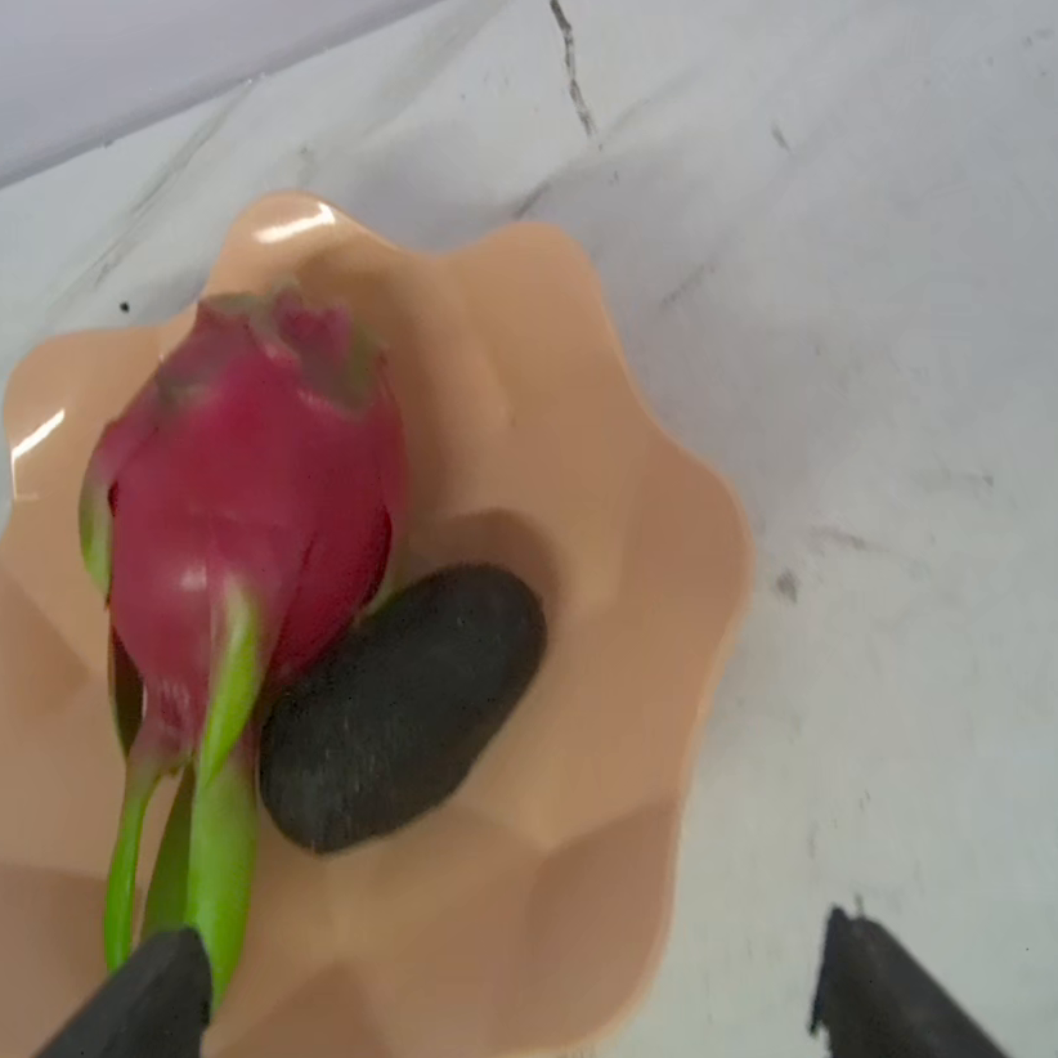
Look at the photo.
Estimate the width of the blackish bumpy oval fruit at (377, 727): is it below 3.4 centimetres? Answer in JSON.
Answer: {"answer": false}
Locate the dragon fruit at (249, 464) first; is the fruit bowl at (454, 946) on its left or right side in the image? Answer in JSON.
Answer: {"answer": "right"}
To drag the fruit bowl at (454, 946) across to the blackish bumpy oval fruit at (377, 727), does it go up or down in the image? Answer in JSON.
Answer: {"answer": "up"}
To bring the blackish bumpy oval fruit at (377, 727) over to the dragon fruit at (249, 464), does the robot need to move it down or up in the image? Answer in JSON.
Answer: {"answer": "up"}
